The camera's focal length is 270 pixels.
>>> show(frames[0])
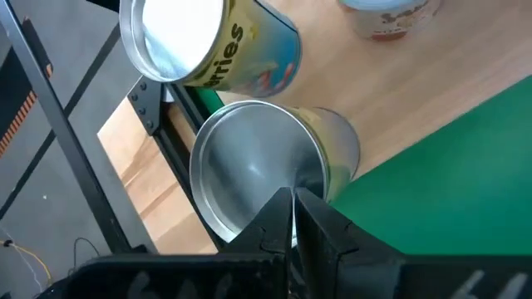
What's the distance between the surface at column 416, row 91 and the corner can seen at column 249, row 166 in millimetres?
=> approximately 115 mm
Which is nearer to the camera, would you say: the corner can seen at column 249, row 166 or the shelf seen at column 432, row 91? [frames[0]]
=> the corner can
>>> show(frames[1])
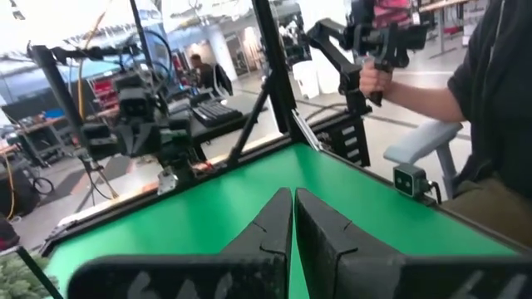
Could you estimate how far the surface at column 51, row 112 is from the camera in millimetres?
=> approximately 4615 mm
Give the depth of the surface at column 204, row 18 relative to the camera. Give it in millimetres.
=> approximately 4466 mm
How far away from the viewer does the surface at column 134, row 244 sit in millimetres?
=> approximately 589 mm
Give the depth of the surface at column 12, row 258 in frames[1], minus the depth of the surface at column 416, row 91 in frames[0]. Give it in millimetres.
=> 258 mm
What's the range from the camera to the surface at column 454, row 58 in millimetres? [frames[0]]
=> approximately 151 mm
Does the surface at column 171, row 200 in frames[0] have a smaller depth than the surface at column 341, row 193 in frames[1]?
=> yep
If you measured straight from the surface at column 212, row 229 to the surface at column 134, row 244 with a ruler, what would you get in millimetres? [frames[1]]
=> approximately 186 mm
